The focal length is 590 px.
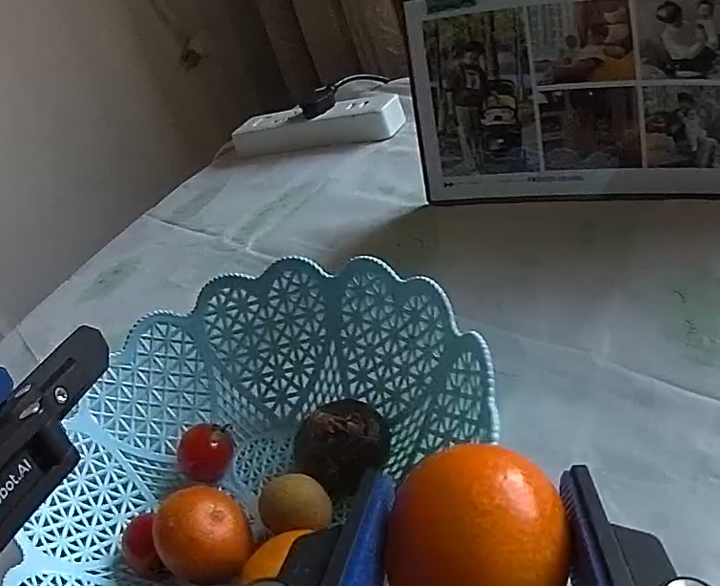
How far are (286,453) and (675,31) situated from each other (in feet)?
1.026

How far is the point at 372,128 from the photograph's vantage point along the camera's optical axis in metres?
0.522

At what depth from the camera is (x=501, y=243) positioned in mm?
338

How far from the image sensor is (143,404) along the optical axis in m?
0.282

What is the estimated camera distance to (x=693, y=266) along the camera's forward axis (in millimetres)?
268

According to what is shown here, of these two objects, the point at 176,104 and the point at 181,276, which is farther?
the point at 176,104

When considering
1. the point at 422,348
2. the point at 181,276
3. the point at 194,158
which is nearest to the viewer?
the point at 422,348

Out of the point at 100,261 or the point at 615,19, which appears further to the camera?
the point at 100,261

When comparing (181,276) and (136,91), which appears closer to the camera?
(181,276)

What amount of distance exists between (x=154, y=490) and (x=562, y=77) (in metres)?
0.322

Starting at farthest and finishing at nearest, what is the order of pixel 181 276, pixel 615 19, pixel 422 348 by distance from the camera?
1. pixel 181 276
2. pixel 615 19
3. pixel 422 348

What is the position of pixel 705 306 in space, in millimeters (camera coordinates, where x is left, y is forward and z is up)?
(-163, 244, -5)

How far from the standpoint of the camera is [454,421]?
8.21 inches

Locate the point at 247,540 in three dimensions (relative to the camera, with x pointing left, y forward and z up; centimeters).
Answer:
(4.6, 20.9, -9.3)

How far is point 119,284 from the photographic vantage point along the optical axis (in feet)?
1.563

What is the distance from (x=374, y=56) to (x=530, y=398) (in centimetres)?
68.2

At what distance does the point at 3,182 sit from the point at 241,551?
0.729 meters

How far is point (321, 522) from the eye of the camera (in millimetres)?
208

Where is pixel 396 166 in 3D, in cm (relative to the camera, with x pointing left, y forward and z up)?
(-2.7, 46.8, 10.2)

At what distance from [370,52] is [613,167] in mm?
567

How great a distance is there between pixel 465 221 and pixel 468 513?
0.292 m

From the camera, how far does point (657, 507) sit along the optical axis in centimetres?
18.0

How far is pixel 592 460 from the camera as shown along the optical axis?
0.676ft
